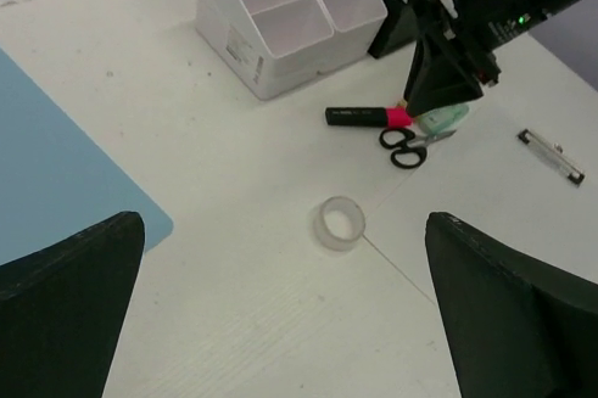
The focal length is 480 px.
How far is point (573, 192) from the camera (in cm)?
60.4
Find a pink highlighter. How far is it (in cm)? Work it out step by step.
Pixel: (337, 116)
Edge pixels: (325, 118), (411, 118)
Apparent size = 411 - 325 = 86 px
Real size ≈ 10.6 cm
Depth = focal length · real size / apparent size = 480 · 10.6 / 86 = 59.2 cm
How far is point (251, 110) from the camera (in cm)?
53.1
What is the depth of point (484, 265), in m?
0.103
